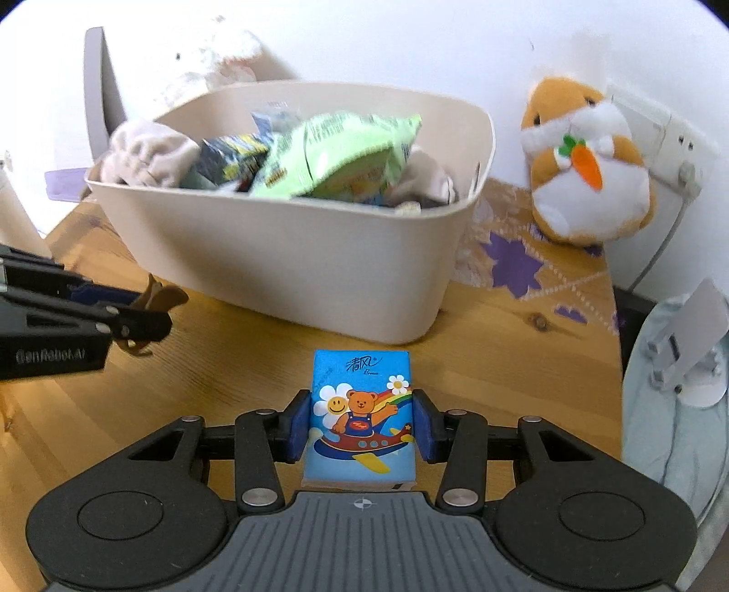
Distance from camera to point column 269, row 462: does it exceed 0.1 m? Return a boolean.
false
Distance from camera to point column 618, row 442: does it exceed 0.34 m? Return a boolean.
false
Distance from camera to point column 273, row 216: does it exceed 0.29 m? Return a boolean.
false
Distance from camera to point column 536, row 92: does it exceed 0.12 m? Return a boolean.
true
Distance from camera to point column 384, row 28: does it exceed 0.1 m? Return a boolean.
true
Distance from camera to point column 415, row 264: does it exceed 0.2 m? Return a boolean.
false
